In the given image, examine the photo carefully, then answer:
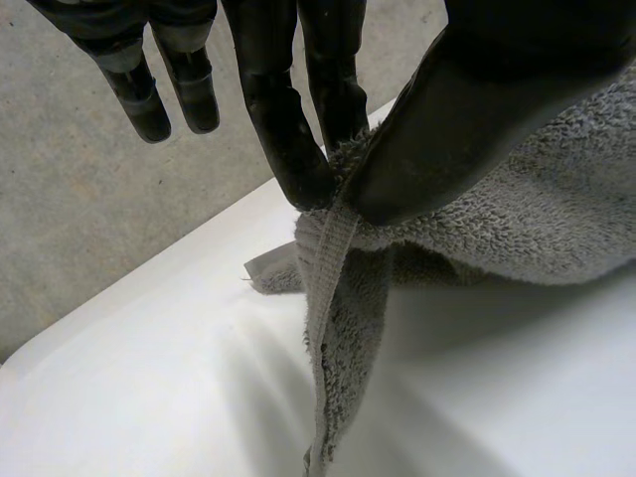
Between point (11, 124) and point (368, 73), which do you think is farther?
point (368, 73)

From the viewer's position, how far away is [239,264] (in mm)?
484

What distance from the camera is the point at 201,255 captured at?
0.572 m

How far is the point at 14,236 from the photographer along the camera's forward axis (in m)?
0.580

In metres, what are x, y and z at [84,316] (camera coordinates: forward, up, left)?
(0.587, -0.113, 0.355)

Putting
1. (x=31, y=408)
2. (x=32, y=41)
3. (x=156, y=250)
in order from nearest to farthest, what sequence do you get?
(x=31, y=408), (x=32, y=41), (x=156, y=250)

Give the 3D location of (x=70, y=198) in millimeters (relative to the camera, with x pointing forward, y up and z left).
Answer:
(600, 68, 386)

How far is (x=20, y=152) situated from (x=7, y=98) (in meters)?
0.073

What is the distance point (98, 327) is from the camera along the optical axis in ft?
1.720

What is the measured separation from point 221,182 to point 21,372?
40.3cm

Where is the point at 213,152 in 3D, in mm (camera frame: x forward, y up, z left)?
(678, 156, 184)

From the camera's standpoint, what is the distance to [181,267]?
571 mm

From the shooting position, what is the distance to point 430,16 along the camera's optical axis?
806mm

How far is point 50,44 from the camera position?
545 millimetres

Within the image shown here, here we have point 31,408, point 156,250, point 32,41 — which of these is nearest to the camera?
point 31,408

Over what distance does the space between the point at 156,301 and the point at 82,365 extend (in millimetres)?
108

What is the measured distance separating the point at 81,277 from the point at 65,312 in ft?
0.207

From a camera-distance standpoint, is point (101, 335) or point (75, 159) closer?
point (101, 335)

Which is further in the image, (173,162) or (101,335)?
(173,162)

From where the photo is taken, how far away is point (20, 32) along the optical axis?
0.529 metres

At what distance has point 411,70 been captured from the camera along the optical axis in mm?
818

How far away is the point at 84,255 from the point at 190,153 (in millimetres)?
238

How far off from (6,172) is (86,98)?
0.510ft
